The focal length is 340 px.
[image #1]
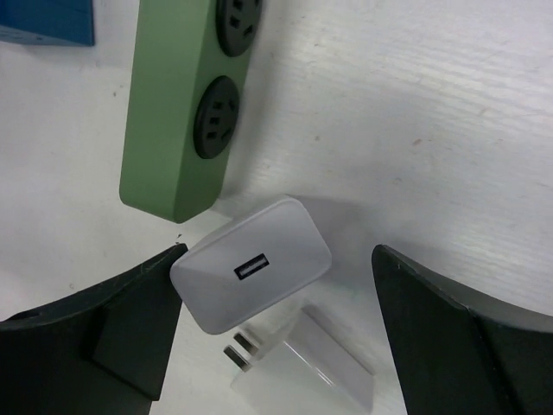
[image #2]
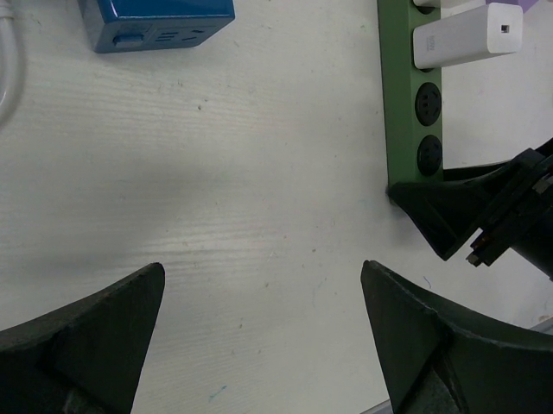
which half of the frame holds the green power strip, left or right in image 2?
Right
